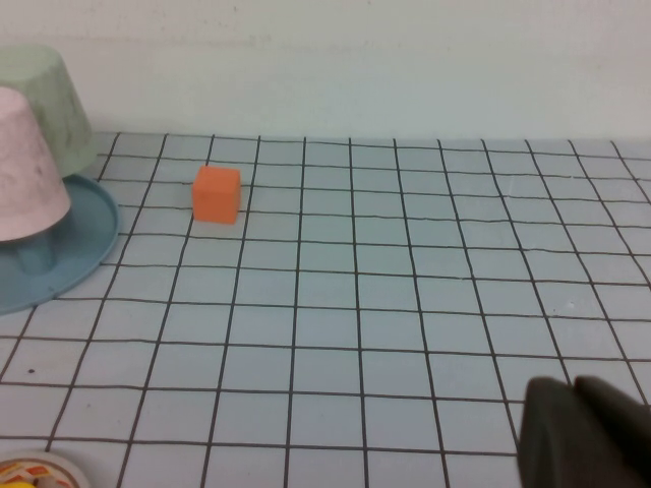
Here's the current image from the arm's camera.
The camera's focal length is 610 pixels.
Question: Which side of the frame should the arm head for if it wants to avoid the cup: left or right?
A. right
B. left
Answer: A

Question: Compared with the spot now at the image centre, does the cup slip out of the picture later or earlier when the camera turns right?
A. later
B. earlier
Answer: B

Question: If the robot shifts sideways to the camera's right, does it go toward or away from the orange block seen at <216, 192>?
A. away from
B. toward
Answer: A

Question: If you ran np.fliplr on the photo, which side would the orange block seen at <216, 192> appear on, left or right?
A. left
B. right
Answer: B

